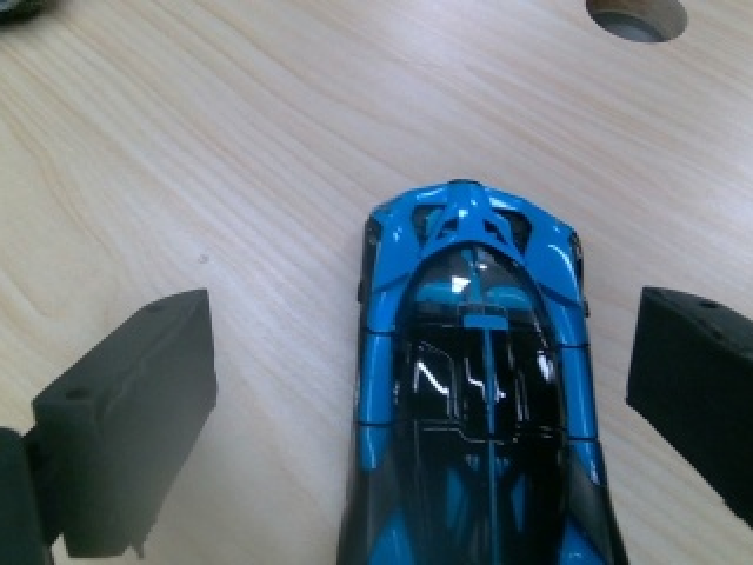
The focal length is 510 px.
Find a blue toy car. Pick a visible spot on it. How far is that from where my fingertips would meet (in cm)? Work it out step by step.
Where the fingertips would meet: pixel (416, 311), depth ~ 11.2 cm
Blue toy car: pixel (478, 488), depth ~ 11.5 cm
Forward = object depth - fingertip depth = 11.5 - 11.2 = 0.3 cm
Right of the fingertips ~ 1.4 cm
Down from the fingertips ~ 4.0 cm
Total distance = sqrt(forward**2 + right**2 + down**2) = sqrt(0.3**2 + 1.4**2 + 4.0**2) = 4.2 cm
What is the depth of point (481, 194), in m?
0.169
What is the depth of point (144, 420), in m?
0.073
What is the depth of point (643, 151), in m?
0.207
